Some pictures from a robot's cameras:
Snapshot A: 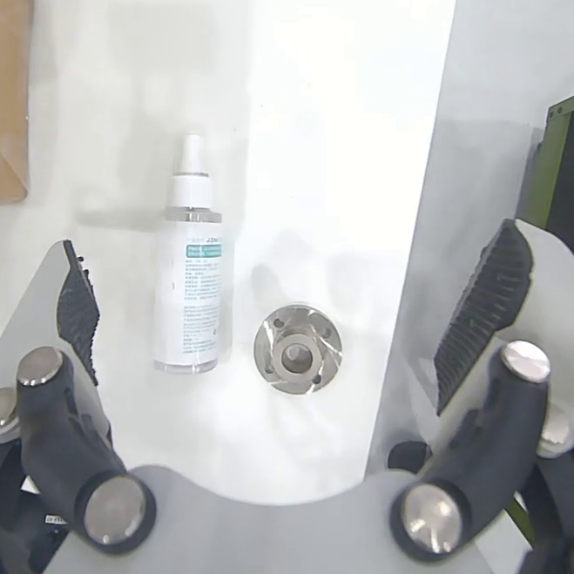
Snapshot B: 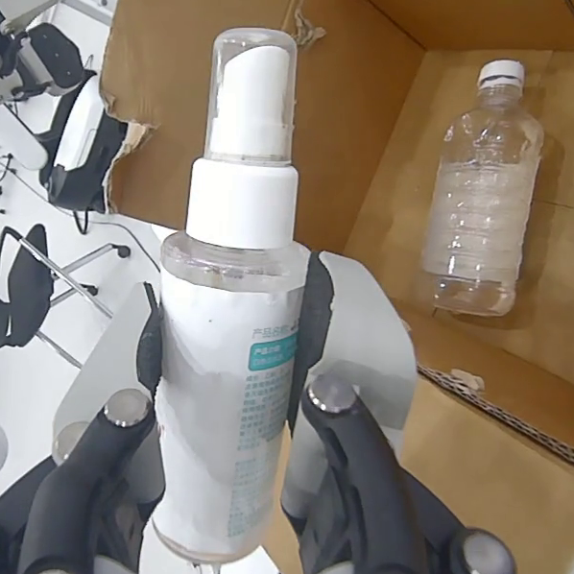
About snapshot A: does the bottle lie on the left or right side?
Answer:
left
